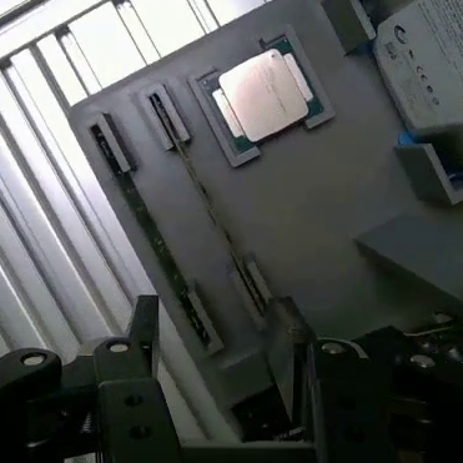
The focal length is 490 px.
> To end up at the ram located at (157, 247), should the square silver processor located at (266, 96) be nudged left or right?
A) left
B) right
A)
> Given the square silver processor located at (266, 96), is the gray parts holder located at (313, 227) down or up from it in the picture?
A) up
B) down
B)
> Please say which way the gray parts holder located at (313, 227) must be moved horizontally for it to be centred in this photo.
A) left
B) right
A)
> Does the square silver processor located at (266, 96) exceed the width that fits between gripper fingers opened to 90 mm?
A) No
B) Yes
A)
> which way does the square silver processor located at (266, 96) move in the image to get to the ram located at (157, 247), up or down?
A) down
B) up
A)
